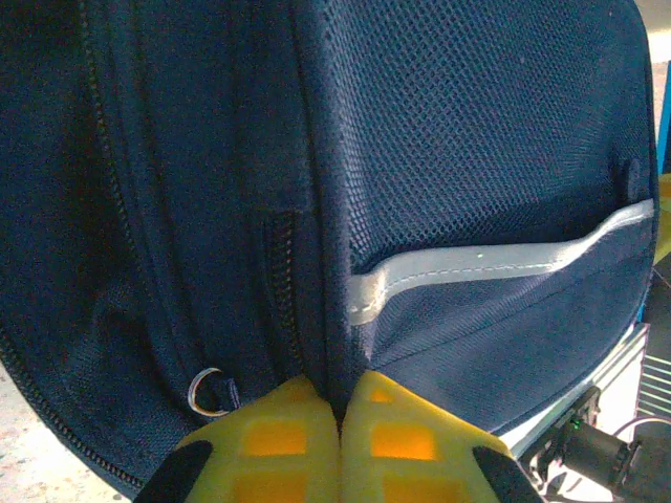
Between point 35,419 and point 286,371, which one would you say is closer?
point 286,371

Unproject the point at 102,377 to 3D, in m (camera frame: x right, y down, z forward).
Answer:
(-0.067, 0.036, 0.116)

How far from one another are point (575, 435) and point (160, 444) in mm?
551

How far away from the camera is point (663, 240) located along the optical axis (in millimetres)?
220

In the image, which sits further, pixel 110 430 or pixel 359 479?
pixel 110 430

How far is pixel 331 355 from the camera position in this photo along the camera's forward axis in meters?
0.082

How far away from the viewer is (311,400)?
0.078 m

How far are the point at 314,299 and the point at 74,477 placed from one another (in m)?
0.168

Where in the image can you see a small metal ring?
[208, 391]

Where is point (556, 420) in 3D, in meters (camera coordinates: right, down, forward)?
(0.279, 0.215, 0.511)

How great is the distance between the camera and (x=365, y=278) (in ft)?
0.273

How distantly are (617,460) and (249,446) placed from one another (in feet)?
1.848

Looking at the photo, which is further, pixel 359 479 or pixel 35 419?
pixel 35 419

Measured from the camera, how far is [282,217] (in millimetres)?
81

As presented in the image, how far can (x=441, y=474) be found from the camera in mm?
58

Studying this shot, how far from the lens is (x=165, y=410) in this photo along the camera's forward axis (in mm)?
122

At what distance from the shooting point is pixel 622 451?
47.0 cm

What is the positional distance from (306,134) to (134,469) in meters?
0.108
